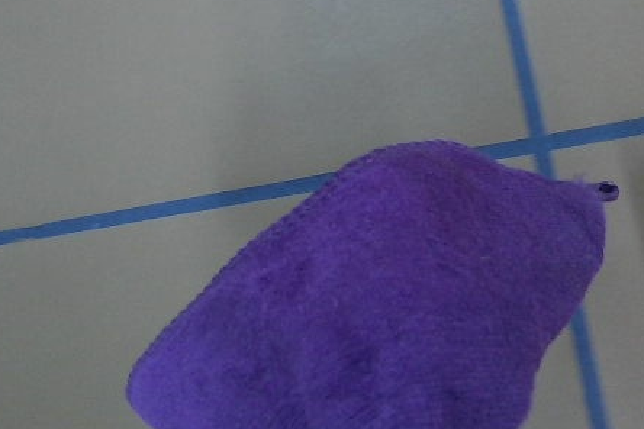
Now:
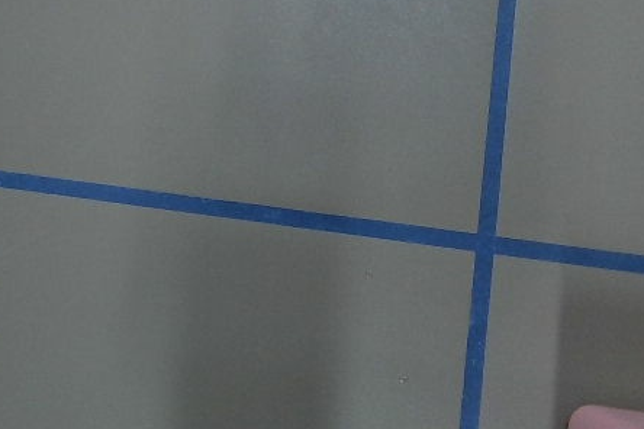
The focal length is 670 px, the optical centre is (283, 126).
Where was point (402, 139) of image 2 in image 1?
[437, 77]
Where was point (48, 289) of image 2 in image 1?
[167, 301]
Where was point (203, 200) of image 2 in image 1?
[279, 184]
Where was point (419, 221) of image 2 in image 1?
[475, 142]
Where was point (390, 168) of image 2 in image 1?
[435, 105]
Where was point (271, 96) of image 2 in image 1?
[311, 76]
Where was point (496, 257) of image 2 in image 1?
[553, 152]
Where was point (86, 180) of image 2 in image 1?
[172, 198]
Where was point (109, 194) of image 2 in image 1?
[196, 204]
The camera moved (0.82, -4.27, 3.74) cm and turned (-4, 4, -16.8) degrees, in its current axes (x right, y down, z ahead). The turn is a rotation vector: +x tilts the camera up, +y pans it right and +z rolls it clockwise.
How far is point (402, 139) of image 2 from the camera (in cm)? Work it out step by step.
In image 1: (437, 77)
Lens distortion: small
Corrected for the turn = (437, 77) rotated by (4, -4, 16.8) degrees = (404, 71)
Shift in y = 71 − 139 = -68 px
Pixels from centre = 71 − 126 = -55 px
Depth = (focal length × move down − pixels from centre × move ahead) / shift = (670 × (-4.27) − (-55) × 3.74) / (-68) = (-2860.9 − (-205.7)) / (-68) = -2655.2 / (-68) = 39.0 cm
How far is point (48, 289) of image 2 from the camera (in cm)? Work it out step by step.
In image 1: (167, 301)
Lens distortion: small
Corrected for the turn = (167, 301) rotated by (4, -4, 16.8) degrees = (81, 207)
Shift in y = 207 − 289 = -82 px
Pixels from centre = 207 − 126 = 81 px
Depth = (focal length × move down − pixels from centre × move ahead) / shift = (670 × (-4.27) − 81 × 3.74) / (-82) = (-2860.9 − 302.94) / (-82) = -3163.84 / (-82) = 38.6 cm
